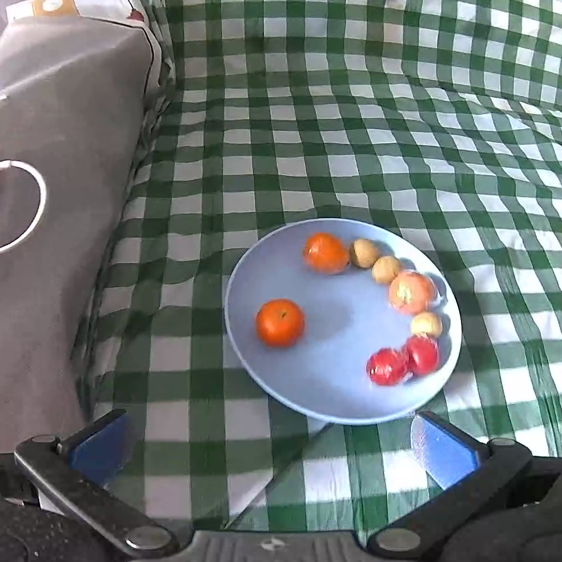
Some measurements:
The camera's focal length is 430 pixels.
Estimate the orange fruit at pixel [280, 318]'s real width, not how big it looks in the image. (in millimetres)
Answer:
~37 mm
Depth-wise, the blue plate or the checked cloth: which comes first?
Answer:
the blue plate
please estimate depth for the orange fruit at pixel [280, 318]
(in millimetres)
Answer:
~324 mm
